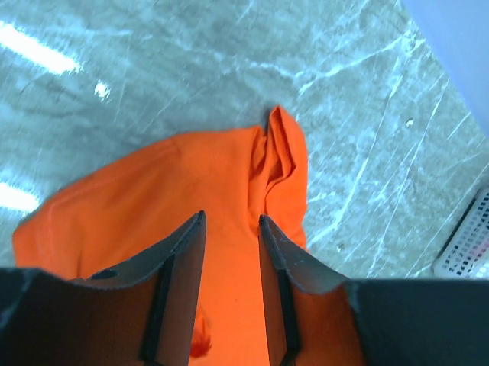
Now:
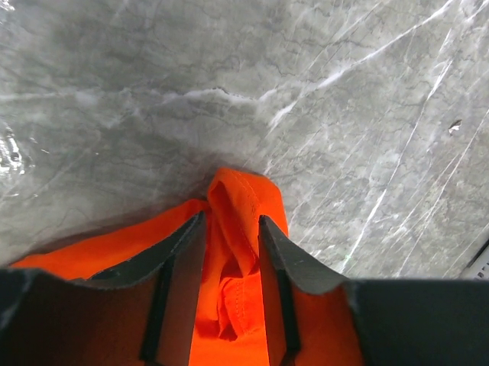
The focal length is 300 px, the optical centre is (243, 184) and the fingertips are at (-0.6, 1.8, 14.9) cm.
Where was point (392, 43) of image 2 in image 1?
[365, 59]
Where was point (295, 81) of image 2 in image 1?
[313, 70]
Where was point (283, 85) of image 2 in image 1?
[307, 70]
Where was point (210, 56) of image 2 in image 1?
[274, 48]
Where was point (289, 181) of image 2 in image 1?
[308, 131]
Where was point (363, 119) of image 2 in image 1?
[351, 101]
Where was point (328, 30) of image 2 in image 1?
[331, 45]
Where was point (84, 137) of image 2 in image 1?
[212, 77]
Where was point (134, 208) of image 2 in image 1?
[226, 124]
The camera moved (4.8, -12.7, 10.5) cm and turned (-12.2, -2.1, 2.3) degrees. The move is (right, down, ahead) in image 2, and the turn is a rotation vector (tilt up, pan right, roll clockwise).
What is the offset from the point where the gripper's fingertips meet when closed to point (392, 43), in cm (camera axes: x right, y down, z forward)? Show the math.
In image 1: (365, 59)
Lens distortion: small
Without the rotation = (365, 59) rotated by (12.2, 2.1, -2.3) degrees = (387, -34)
Disparity in y = -34 − 43 = -77 px
Pixels from centre = -34 − 184 = -218 px
Depth = (focal length × move down − pixels from centre × move ahead) ÷ disparity = (300 × (-12.7) − (-218) × 10.5) ÷ (-77) = (-3810 − (-2289)) ÷ (-77) = -1521 ÷ (-77) = 19.8 cm
Right of the camera ≈ 10.0 cm
Down from the camera ≈ -9.4 cm
Offset = (right, down, depth) − fingertips = (10.0, -9.4, 19.8) − (-0.6, 1.8, 14.9) = (10.6, -11.2, 4.9) cm
Between the fingers? no
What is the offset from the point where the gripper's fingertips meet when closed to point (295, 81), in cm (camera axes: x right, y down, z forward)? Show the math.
In image 1: (313, 70)
Lens distortion: small
Without the rotation = (313, 70) rotated by (12.2, 2.1, -2.3) degrees = (327, -16)
Disparity in y = -16 − 81 = -97 px
Pixels from centre = -16 − 184 = -200 px
Depth = (focal length × move down − pixels from centre × move ahead) ÷ disparity = (300 × (-12.7) − (-200) × 10.5) ÷ (-97) = (-3810 − (-2100)) ÷ (-97) = -1710 ÷ (-97) = 17.6 cm
Right of the camera = (x − centre x) × depth ÷ focal length = (295 − 243) × 17.6 ÷ 300 = 3.1 cm
Down from the camera = (y − centre y) × depth ÷ focal length = (81 − 184) × 17.6 ÷ 300 = -6.0 cm
Offset = (right, down, depth) − fingertips = (3.1, -6.0, 17.6) − (-0.6, 1.8, 14.9) = (3.7, -7.8, 2.7) cm
Between the fingers? no
